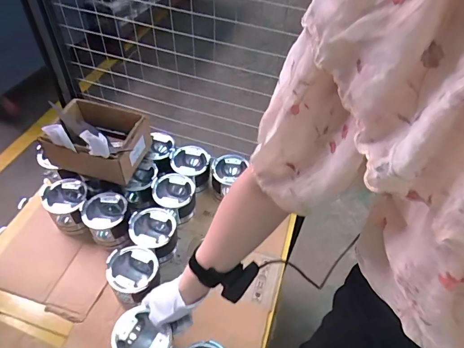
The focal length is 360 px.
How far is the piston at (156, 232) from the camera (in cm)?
81.3
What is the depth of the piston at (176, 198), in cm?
87.7
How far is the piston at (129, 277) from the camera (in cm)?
74.2
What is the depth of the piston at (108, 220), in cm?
83.1
